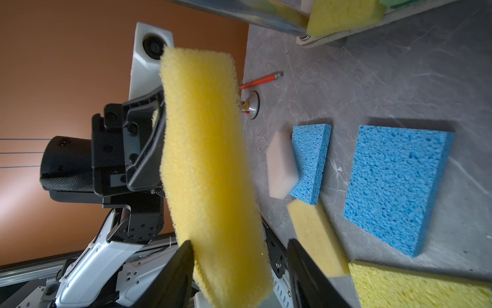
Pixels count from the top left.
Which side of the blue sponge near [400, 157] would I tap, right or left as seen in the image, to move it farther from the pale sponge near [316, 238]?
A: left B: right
A
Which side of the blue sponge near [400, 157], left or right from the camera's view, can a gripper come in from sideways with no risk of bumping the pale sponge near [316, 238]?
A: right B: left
A
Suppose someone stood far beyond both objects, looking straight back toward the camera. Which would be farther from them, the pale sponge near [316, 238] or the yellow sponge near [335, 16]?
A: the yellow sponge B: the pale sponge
A
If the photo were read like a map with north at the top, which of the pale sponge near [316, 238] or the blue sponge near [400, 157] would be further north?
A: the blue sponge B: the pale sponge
A
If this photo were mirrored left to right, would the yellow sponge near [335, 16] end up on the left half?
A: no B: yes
B
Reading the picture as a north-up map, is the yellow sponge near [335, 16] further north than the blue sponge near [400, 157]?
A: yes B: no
A
